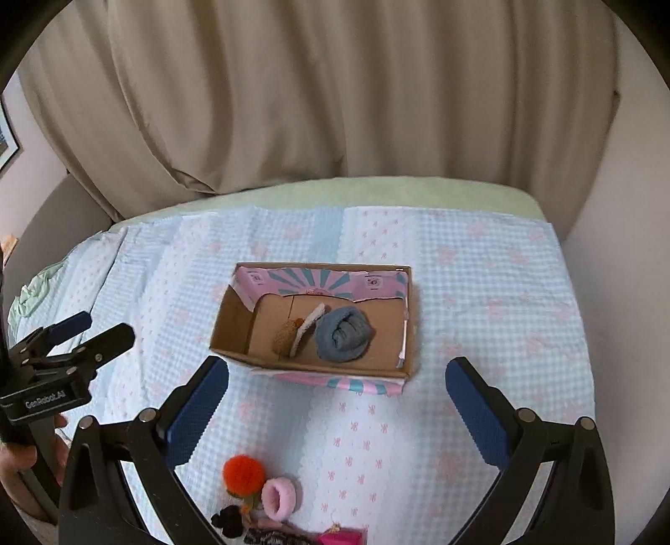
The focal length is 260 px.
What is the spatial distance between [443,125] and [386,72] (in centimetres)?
19.5

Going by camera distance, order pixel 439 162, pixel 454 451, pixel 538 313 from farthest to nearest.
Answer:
pixel 439 162, pixel 538 313, pixel 454 451

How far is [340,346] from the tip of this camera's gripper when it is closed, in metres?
0.230

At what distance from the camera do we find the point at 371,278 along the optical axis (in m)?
0.386

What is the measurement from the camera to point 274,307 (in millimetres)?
474

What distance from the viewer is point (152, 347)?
0.479 metres

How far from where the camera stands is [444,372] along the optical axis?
0.355m

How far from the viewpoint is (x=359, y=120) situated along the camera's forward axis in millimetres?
560

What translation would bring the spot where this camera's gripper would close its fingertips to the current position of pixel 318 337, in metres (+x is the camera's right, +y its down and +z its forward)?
(-0.026, 0.041, 0.247)

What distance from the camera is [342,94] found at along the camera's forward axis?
0.511 meters

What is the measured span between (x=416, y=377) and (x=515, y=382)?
0.169 meters

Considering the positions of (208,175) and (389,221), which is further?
(208,175)

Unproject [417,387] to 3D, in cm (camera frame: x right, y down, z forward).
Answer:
(12.4, 15.5, 35.3)

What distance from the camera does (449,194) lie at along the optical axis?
55.5 cm

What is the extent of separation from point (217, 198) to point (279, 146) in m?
0.274

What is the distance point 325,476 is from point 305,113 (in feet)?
2.495

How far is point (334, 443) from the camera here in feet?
1.091

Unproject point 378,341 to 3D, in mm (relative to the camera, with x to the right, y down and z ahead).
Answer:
(69, 90, 401)

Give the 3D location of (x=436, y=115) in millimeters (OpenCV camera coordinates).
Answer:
(252, -416, 502)

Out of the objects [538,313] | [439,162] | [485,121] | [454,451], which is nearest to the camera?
[454,451]

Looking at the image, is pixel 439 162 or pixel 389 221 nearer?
pixel 389 221

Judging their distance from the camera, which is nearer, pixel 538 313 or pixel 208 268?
pixel 538 313

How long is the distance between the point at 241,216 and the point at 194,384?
2.072 feet

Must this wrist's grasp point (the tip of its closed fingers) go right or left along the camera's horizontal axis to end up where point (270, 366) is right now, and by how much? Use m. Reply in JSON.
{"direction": "left", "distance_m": 0.086}

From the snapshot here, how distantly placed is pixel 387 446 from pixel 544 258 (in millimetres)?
472

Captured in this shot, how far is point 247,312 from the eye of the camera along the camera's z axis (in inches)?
17.53

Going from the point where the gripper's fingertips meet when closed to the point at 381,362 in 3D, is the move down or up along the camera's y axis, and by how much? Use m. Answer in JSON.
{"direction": "down", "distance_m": 0.083}
